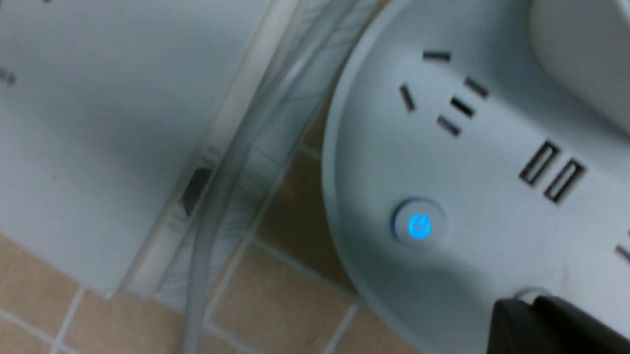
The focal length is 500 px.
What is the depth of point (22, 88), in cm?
15.4
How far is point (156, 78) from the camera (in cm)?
14.9
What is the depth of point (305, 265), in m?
0.19
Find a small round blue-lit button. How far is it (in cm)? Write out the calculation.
Pixel: (419, 223)
Edges: (392, 222), (447, 222)
Apparent size = 447 − 392 = 55 px
Physical size ≈ 1.6 cm
Depth = focal length × physical size ÷ apparent size = 500 × 1.6 ÷ 55 = 14.5 cm
